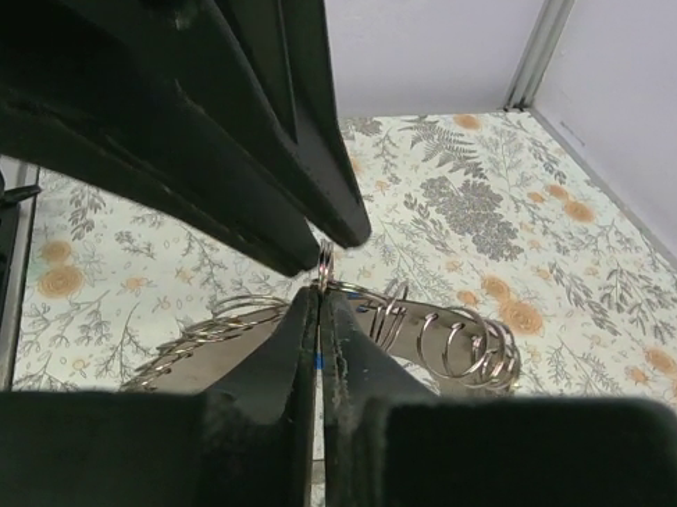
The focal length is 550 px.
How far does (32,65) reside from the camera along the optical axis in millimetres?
85

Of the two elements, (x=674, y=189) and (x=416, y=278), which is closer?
(x=416, y=278)

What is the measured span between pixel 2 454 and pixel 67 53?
0.251 ft

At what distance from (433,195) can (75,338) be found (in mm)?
431

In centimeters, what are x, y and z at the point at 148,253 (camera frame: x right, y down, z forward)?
(-19.2, 0.0, 54.4)

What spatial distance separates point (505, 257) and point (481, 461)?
613 millimetres

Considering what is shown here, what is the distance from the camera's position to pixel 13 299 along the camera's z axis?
48.1 cm

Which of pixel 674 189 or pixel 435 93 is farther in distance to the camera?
pixel 435 93

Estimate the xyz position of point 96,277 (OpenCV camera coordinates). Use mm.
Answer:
(-231, 22, 513)

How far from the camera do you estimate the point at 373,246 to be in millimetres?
599

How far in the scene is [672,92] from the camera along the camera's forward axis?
662 mm

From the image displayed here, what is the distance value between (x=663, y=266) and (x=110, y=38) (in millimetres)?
705

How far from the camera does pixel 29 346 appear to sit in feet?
1.487

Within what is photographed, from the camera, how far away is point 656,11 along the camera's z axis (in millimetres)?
664

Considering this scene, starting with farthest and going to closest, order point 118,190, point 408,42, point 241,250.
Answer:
point 408,42 > point 241,250 > point 118,190

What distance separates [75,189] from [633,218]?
68.4 centimetres

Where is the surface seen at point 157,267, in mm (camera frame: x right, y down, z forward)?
(-178, 14, 533)

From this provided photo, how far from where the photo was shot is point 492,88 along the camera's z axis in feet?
2.938

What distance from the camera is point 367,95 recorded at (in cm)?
84.0

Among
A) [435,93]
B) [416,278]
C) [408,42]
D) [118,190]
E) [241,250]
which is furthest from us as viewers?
[435,93]

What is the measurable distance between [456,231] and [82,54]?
0.576 m

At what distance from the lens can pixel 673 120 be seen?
66.5 centimetres

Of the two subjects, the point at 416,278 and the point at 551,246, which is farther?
the point at 551,246
